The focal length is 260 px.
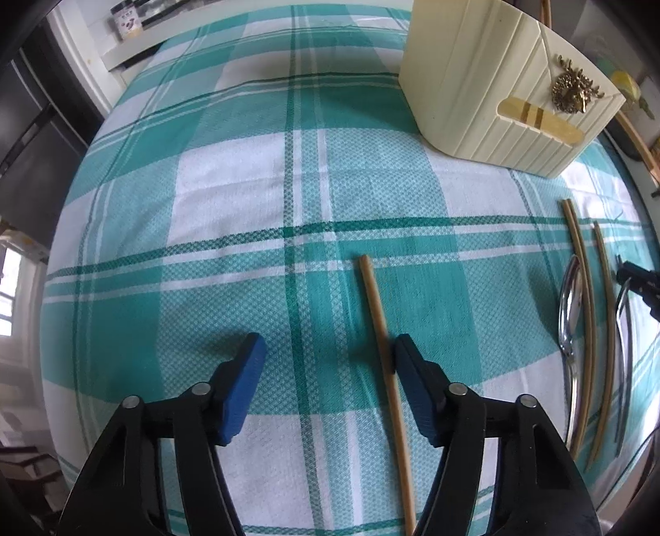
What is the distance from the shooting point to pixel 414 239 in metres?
0.138

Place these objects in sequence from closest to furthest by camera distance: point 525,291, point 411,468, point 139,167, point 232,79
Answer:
point 411,468 → point 525,291 → point 139,167 → point 232,79

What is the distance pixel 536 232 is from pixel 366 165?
136 millimetres

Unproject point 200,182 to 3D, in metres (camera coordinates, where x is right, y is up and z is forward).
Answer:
(-0.087, 0.058, 0.151)

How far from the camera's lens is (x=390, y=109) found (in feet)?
0.576

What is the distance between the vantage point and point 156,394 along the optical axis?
107mm

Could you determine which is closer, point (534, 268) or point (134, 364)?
point (134, 364)

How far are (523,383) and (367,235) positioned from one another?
0.438ft

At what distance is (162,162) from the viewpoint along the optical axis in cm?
15.9

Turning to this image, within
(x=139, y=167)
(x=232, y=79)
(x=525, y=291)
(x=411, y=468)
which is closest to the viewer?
(x=411, y=468)

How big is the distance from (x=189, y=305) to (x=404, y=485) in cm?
15.2

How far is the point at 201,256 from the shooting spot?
0.439 ft

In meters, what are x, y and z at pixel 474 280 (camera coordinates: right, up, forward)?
(0.084, -0.007, 0.131)

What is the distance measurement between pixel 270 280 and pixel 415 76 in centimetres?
18.6

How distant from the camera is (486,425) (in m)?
0.060

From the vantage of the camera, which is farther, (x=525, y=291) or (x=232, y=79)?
(x=232, y=79)

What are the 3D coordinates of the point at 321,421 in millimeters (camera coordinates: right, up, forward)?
(-4, -74, 107)

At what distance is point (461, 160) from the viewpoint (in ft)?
0.525

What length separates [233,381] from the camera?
7.8 cm

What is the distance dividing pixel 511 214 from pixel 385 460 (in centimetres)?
17.5

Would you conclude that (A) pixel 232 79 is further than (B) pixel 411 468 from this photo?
Yes

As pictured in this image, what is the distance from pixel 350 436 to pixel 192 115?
26.8 centimetres

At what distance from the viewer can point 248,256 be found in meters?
0.134
